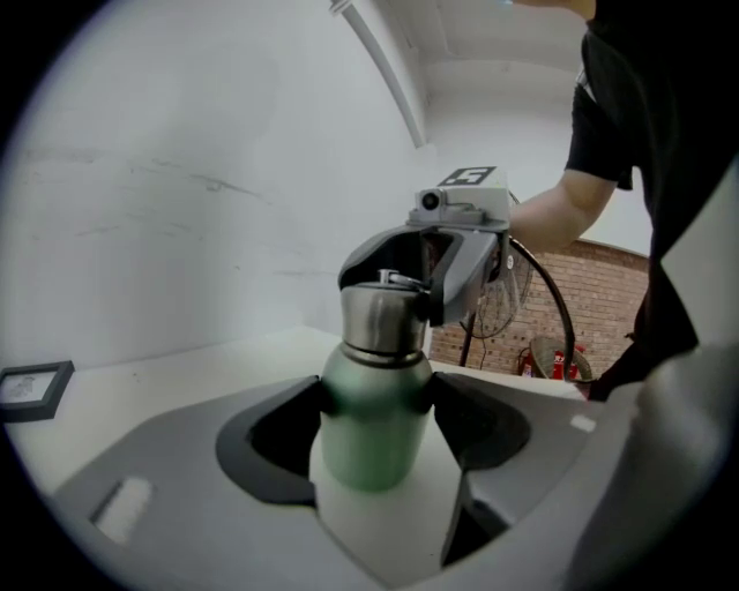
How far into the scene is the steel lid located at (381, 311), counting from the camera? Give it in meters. 0.088 m
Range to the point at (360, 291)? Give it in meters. 0.091 m
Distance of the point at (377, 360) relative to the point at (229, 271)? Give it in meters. 0.326 m
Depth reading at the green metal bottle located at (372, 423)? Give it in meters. 0.087 m
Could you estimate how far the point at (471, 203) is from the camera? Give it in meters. 0.133 m
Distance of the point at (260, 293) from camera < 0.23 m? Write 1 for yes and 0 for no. 0
